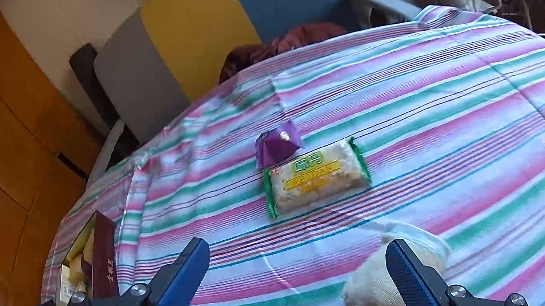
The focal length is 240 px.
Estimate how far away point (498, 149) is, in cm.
18.5
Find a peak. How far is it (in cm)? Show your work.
Pixel: (278, 146)
Edge pixels: (256, 156), (298, 134)
Size in pixels = sqrt((298 - 256)^2 + (156 - 134)^2) = 47 px
Actual size: about 5.7 cm
Distance = focal length * actual size / size in pixels = 240 * 5.7 / 47 = 29.1 cm
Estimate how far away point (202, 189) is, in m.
0.317
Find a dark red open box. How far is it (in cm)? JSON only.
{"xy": [103, 263], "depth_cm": 26.5}
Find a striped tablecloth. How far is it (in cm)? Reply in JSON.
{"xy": [473, 154], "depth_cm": 19.7}
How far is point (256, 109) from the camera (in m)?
0.372
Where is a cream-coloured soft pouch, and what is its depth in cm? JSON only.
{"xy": [376, 294], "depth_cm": 13.2}
